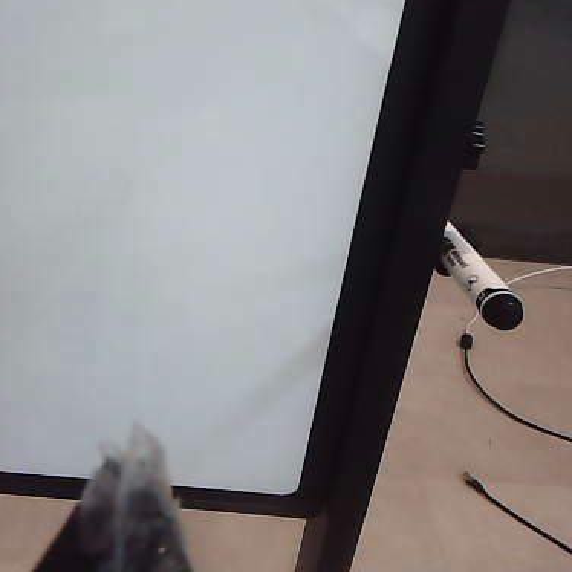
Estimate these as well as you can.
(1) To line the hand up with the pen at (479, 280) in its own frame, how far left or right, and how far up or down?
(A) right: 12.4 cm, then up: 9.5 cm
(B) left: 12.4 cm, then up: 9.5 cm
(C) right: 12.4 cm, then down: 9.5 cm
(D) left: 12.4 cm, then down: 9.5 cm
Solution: C
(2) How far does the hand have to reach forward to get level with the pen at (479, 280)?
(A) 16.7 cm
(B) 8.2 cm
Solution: A
